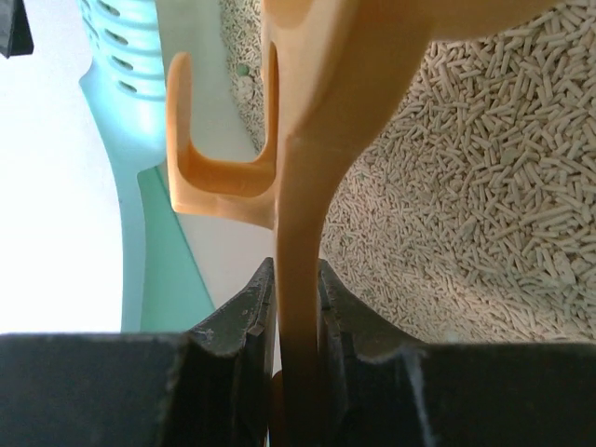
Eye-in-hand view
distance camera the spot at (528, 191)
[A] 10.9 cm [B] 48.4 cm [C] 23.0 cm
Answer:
[A]
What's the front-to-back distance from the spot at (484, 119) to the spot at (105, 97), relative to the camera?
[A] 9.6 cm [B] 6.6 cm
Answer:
[A]
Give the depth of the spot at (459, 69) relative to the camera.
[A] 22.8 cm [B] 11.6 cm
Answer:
[B]
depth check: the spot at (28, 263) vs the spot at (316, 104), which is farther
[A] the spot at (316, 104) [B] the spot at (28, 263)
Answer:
[B]
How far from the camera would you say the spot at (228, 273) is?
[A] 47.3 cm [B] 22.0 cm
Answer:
[B]
